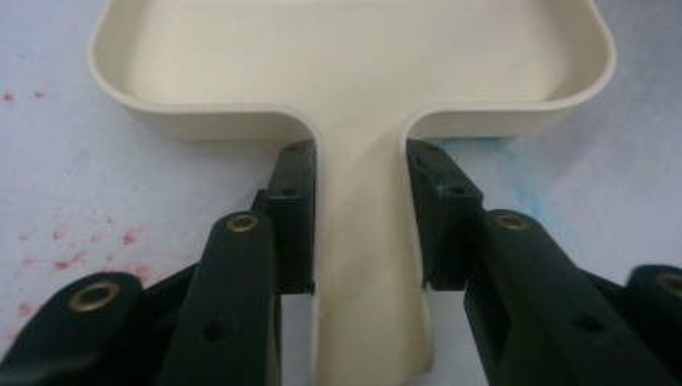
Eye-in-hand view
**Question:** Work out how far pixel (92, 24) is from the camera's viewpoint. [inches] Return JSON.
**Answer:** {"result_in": 6.1}

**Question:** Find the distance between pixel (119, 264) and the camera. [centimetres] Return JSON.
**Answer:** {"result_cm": 12.5}

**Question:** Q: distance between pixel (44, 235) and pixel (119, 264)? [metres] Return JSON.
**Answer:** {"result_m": 0.032}

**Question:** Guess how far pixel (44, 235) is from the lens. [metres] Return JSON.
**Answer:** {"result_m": 0.128}

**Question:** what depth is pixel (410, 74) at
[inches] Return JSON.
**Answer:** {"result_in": 5.1}

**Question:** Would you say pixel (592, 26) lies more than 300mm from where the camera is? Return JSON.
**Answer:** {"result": false}

